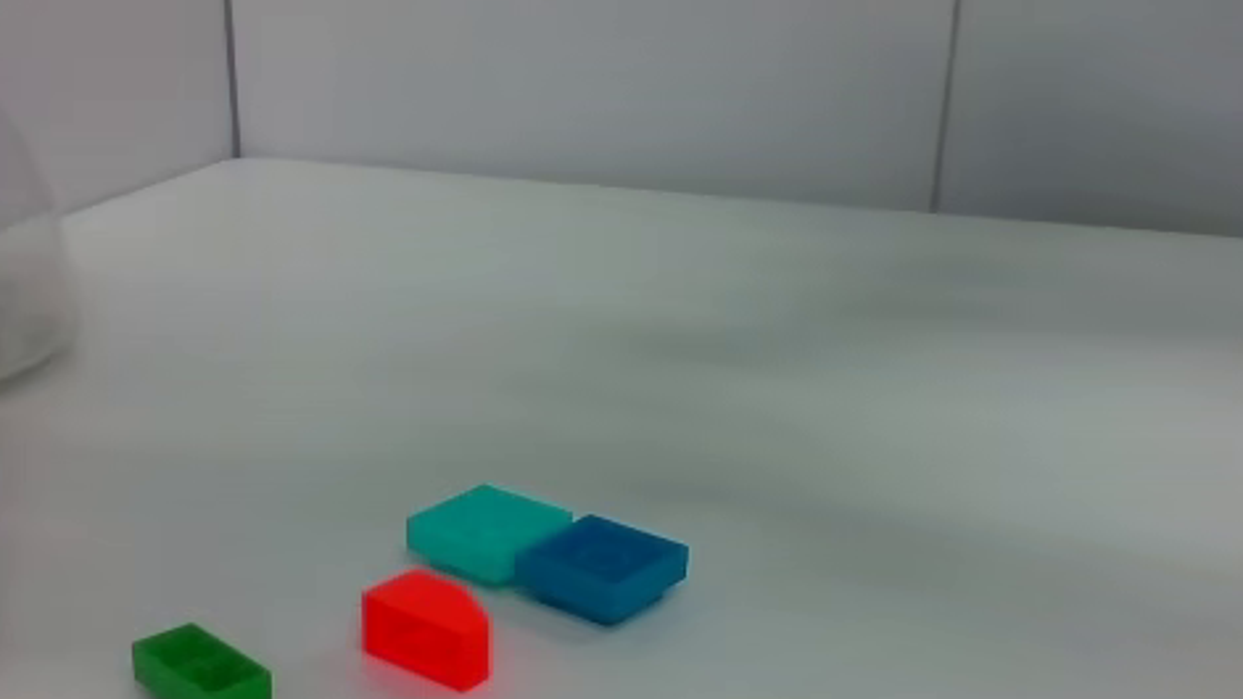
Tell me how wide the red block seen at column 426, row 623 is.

2.2 centimetres

